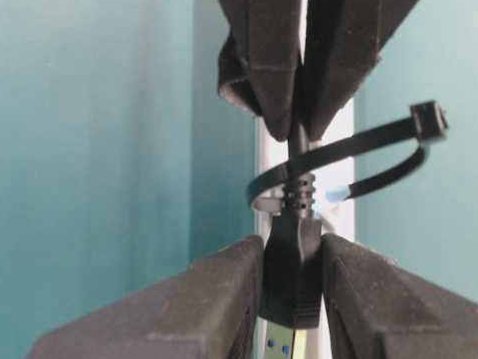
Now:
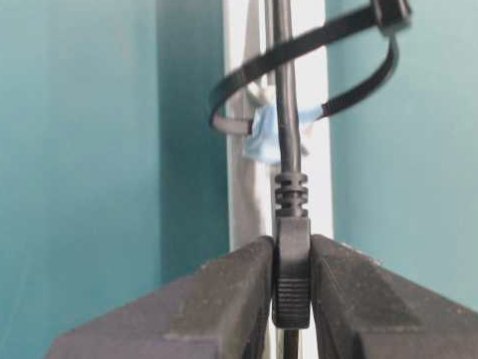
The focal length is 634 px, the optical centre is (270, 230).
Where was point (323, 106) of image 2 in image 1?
[350, 187]
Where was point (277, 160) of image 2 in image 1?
hidden
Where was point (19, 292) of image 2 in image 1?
hidden
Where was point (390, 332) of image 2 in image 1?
on the gripper
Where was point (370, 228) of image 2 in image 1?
hidden
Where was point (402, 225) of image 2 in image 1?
hidden
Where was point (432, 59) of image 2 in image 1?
[450, 138]
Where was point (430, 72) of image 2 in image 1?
[448, 150]
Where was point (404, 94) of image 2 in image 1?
[424, 170]
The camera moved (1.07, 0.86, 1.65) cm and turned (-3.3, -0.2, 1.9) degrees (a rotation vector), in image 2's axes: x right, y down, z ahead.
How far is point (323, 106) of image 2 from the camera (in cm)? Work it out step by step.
In image 1: (350, 187)
Lens distortion: small
With the camera's turn undone = (350, 187) rotated by (3.3, 0.2, -1.9) degrees = (351, 147)
Shift in y = 147 - 106 = 41 px
Pixels from centre = 147 - 230 = -83 px
Depth = (focal length * move down - pixels from centre * move ahead) / shift = (634 * 0.86 - (-83) * 1.65) / 41 = (545.24 - (-136.95)) / 41 = 682.19 / 41 = 16.6 cm
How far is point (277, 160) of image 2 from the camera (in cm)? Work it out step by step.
In image 1: hidden, so can't triangulate
Depth ≈ 17.3 cm
